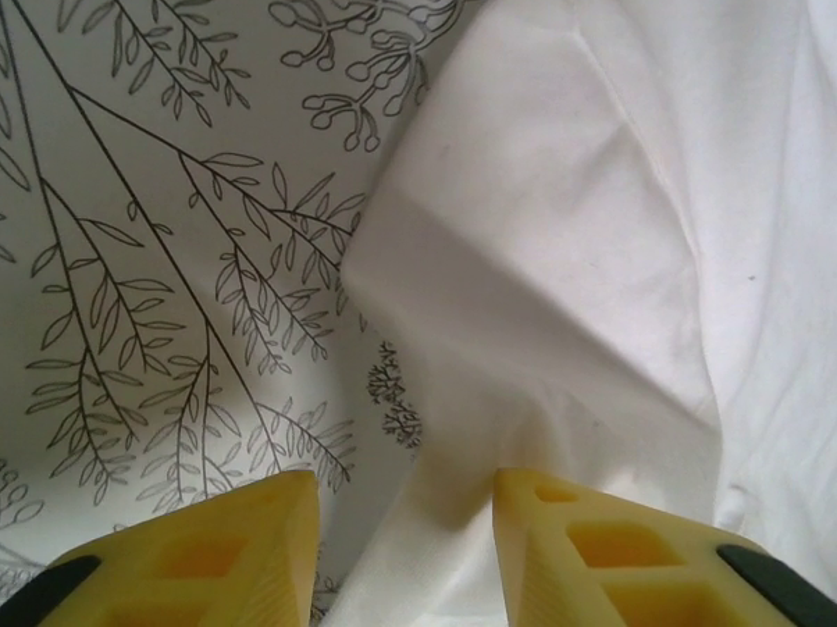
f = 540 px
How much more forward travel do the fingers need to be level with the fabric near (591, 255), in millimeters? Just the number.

62

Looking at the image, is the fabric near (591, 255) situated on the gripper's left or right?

right

